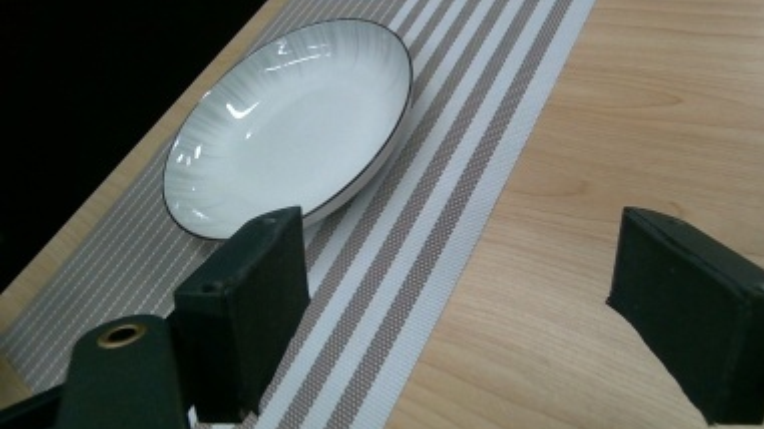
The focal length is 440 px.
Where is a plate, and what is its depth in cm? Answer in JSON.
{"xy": [285, 141], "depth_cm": 31.0}
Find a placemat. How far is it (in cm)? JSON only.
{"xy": [488, 21], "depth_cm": 30.2}
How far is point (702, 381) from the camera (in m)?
0.071
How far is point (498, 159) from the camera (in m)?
0.236
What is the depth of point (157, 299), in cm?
27.2
